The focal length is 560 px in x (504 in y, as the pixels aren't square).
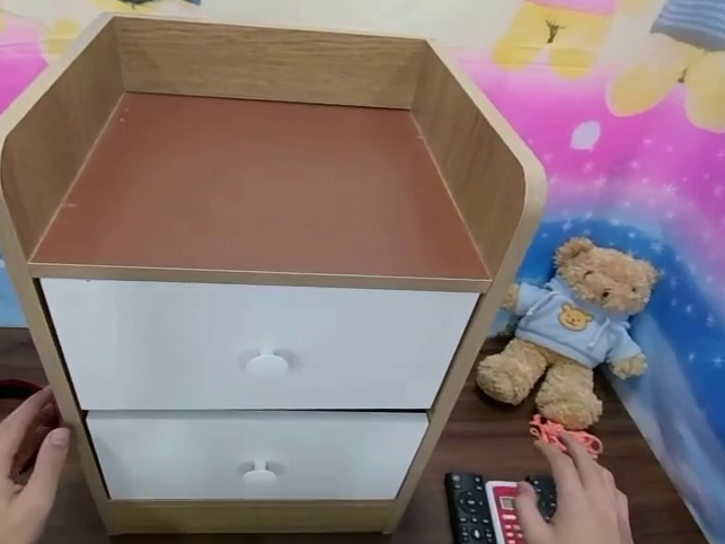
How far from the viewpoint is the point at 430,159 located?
1.633ft

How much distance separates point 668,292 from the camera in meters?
0.795

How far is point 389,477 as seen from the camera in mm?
529

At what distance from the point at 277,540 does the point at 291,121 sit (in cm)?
48.7

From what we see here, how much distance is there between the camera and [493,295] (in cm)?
37.1

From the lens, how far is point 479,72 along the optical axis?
66.1 cm

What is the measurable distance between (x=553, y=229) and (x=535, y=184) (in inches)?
20.69

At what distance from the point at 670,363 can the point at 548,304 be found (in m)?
0.169

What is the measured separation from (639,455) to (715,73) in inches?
20.67

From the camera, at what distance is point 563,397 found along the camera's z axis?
0.754m

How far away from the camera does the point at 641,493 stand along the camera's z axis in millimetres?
722

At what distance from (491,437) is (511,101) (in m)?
0.470

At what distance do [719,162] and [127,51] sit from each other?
0.670 m

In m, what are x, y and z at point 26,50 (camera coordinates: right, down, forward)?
(-0.345, -0.253, 0.557)

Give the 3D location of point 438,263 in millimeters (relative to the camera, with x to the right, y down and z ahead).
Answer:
(48, -6, 374)

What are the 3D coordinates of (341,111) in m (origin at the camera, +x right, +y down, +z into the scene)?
(-0.022, -0.179, 0.573)

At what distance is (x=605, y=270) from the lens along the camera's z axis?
0.798 meters

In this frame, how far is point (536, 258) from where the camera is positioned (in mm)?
857
